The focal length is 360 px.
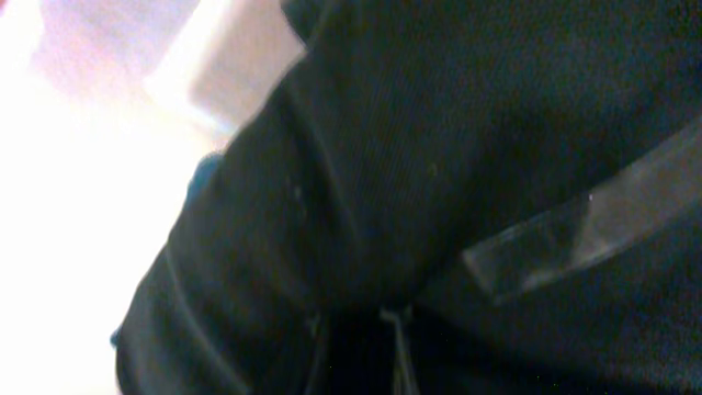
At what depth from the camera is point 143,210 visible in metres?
0.246

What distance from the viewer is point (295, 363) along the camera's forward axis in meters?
0.064

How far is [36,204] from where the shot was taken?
0.884 ft

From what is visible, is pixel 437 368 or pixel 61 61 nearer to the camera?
pixel 437 368

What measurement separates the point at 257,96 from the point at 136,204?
11.6 cm

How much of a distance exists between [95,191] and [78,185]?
0.017 metres

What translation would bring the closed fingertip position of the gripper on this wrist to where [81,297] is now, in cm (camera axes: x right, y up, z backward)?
(-19.5, -4.0, -16.4)

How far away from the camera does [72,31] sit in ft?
0.857

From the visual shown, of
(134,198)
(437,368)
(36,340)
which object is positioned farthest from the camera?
(36,340)

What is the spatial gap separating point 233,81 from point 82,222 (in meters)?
0.155

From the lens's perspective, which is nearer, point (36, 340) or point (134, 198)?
point (134, 198)

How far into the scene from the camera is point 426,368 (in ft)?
0.208

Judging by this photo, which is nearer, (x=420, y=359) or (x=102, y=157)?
(x=420, y=359)

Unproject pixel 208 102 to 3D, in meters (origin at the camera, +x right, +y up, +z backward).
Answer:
(-0.091, 0.062, -0.233)

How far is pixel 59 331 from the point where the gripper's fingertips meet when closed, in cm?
28.2

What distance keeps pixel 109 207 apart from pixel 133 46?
11.5cm

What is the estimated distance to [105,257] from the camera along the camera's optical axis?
0.832 ft

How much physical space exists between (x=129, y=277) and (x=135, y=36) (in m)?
0.169

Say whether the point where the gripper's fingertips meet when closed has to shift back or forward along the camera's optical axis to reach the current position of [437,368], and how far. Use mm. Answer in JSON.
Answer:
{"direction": "back", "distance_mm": 31}

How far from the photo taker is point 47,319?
26.7 cm

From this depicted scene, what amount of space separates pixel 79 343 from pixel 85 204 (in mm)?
103

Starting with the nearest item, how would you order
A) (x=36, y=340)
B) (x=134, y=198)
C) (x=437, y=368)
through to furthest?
1. (x=437, y=368)
2. (x=134, y=198)
3. (x=36, y=340)

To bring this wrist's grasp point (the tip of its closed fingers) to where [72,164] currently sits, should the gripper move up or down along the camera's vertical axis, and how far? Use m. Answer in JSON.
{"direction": "up", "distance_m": 0.059}

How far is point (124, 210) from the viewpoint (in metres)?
0.250

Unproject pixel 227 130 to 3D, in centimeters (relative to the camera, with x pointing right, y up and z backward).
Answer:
(-7.8, 4.3, -23.0)

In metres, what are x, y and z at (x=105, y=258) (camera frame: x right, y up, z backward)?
(-0.174, -0.045, -0.253)

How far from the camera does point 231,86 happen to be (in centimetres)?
22.9
